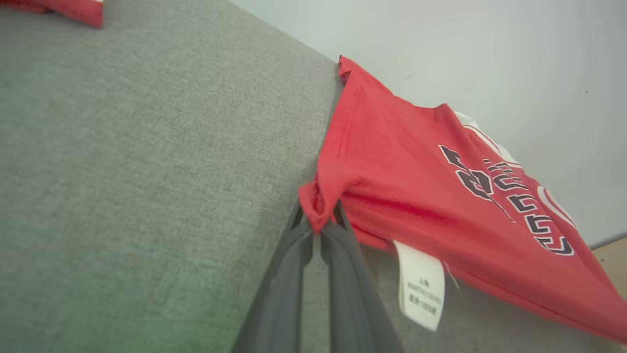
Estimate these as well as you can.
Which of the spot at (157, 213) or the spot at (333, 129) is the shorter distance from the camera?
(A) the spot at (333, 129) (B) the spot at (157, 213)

B

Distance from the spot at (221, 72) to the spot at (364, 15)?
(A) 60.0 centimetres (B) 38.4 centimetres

B

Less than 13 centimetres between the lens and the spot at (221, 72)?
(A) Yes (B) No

B

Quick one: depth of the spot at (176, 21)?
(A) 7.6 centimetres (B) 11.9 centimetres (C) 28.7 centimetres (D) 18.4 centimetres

D

